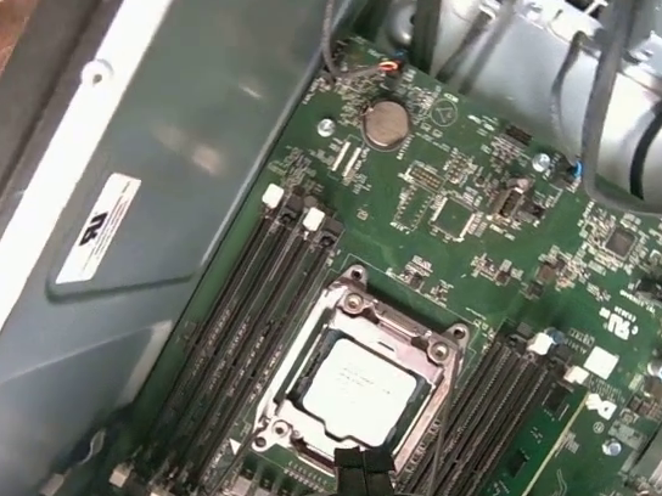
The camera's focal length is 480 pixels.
Query: 3 cm wide hole, the cpu at (359, 387) pass or not
Result: no
Query: Work out how far the cpu at (359, 387) is from the camera's viewpoint.
Result: Roughly 22.5 cm from the viewpoint.
